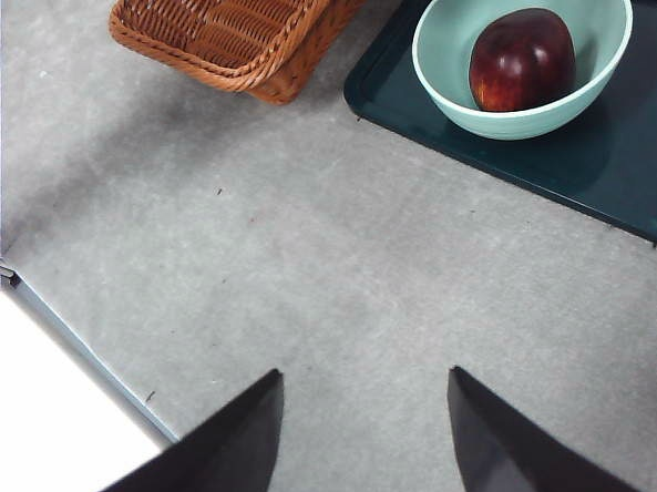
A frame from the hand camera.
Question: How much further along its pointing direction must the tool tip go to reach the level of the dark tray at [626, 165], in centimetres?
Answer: 19 centimetres

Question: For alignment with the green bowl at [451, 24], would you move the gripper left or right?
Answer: right

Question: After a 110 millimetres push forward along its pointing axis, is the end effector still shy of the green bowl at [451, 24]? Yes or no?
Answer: yes

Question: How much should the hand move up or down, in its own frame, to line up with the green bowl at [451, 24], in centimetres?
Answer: up by 10 centimetres

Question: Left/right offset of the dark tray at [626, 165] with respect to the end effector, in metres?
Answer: right by 0.15 metres

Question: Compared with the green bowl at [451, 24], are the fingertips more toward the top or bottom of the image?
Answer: bottom

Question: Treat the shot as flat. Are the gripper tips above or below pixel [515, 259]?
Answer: below

